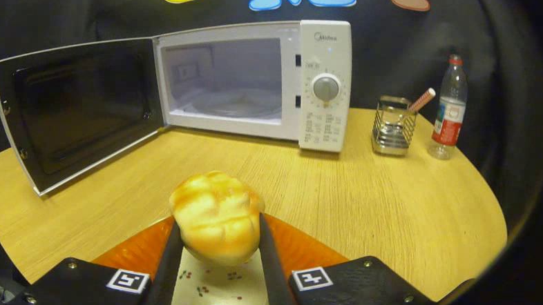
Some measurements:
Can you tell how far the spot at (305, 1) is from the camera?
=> 0.543 meters
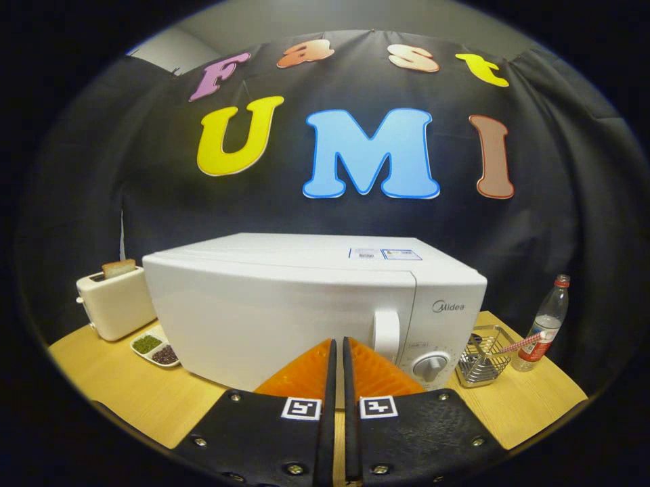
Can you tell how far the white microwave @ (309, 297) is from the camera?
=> 0.172 meters
